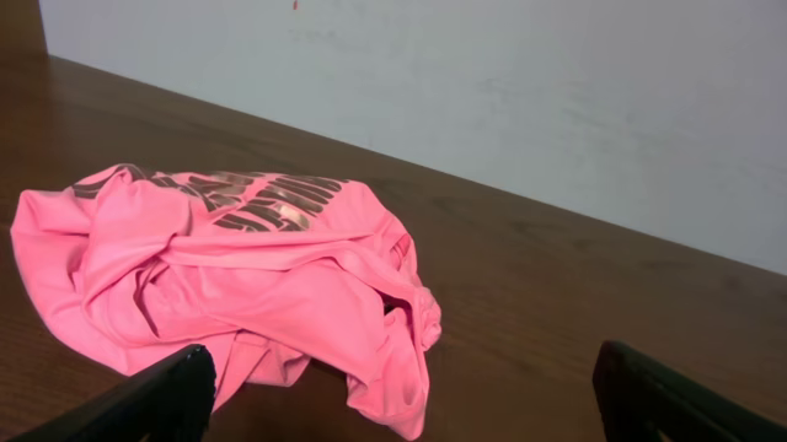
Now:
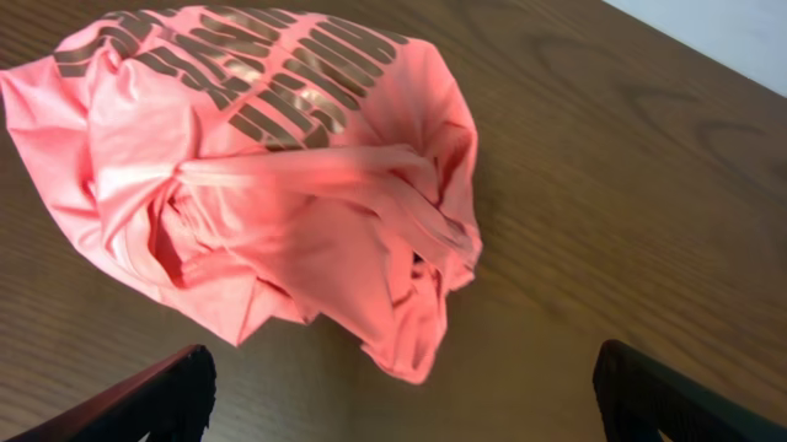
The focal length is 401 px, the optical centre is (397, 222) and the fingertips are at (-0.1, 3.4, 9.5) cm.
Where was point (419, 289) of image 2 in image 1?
[395, 336]
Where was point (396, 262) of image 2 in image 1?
[370, 309]
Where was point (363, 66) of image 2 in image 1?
[318, 193]
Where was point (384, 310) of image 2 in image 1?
[367, 349]
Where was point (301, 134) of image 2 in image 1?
[275, 228]
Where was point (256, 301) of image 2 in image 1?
[233, 364]
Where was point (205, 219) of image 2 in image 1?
[187, 290]
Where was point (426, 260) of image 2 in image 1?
[395, 307]
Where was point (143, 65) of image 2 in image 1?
[150, 183]
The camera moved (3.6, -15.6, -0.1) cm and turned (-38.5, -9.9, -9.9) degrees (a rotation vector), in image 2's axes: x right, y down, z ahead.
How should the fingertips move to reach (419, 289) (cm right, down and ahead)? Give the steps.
Match in image 1: (395, 336)
Lens distortion: small
Without the rotation = (395, 336) rotated by (38.5, 9.9, 9.9) degrees = (473, 60)
Shift in y = 60 - 289 = -229 px
Pixels from centre = 60 - 222 = -162 px
Depth = (focal length · move down - pixels from centre · move ahead) / shift = (401 · (-15.6) - (-162) · (-0.1)) / (-229) = (-6255.6 - 16.2) / (-229) = -6271.8 / (-229) = 27.4 cm
Right of the camera = (x - centre x) · depth / focal length = (419 - 397) · 27.4 / 401 = 1.5 cm
Down from the camera = (y - centre y) · depth / focal length = (289 - 222) · 27.4 / 401 = 4.6 cm
Offset = (right, down, depth) - fingertips = (1.5, 4.6, 27.4) - (-0.1, 3.4, 9.5) = (1.6, 1.2, 17.9) cm
Would closing now pinch that exact spot? no
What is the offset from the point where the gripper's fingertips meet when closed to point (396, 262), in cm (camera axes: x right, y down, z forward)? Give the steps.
Match in image 1: (370, 309)
Lens distortion: small
Without the rotation = (370, 309) rotated by (38.5, 9.9, 9.9) degrees = (452, 25)
Shift in y = 25 - 262 = -237 px
Pixels from centre = 25 - 222 = -197 px
Depth = (focal length · move down - pixels from centre · move ahead) / shift = (401 · (-15.6) - (-197) · (-0.1)) / (-237) = (-6255.6 - 19.7) / (-237) = -6275.3 / (-237) = 26.5 cm
Right of the camera = (x - centre x) · depth / focal length = (396 - 397) · 26.5 / 401 = -0.1 cm
Down from the camera = (y - centre y) · depth / focal length = (262 - 222) · 26.5 / 401 = 2.6 cm
Offset = (right, down, depth) - fingertips = (-0.1, 2.6, 26.5) - (-0.1, 3.4, 9.5) = (0.0, -0.8, 17.0) cm
Would closing now pinch that exact spot? no
